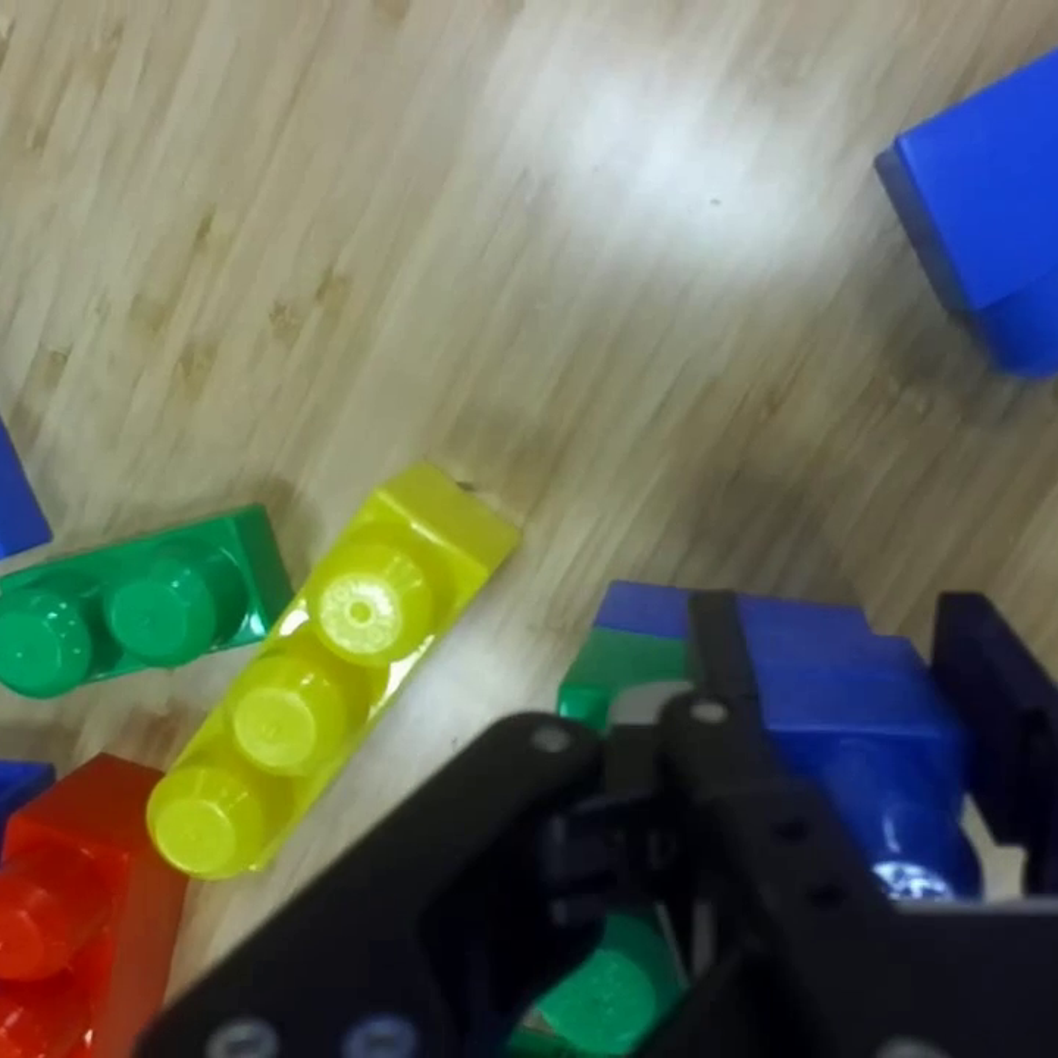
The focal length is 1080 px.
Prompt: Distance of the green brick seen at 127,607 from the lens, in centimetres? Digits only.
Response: 23.4

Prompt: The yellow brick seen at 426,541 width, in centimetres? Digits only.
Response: 2.8

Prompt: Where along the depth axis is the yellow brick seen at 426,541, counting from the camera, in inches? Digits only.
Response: 8.8

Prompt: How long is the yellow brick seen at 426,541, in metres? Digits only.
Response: 0.099

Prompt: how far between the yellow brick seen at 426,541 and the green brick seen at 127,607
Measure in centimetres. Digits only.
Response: 6.9

